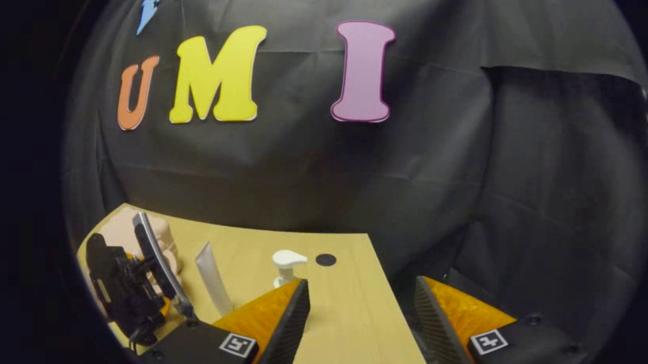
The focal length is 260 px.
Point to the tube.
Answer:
[214,277]

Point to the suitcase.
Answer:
[159,241]

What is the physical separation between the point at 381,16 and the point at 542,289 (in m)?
1.062

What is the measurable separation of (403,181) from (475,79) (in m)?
0.477

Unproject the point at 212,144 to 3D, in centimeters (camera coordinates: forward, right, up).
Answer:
(73.1, -34.2, 13.0)

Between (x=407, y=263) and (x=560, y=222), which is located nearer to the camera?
(x=560, y=222)

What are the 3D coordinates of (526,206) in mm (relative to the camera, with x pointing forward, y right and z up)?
(603, 608, -81)

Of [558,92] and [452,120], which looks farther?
[452,120]

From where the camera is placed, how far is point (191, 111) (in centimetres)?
70.6

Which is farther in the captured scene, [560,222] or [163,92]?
[163,92]

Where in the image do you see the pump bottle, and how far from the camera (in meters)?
[288, 265], 0.366 meters

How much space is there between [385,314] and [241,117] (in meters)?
0.694

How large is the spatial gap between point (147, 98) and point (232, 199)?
0.516m

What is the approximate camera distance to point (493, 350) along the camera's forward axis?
52mm

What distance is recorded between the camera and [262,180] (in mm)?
771

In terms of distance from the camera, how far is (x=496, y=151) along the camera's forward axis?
0.719 m

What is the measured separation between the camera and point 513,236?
0.642 m

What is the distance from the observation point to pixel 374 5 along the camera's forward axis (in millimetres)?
601

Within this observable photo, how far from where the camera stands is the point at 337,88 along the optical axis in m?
0.681

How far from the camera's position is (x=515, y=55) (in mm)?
547
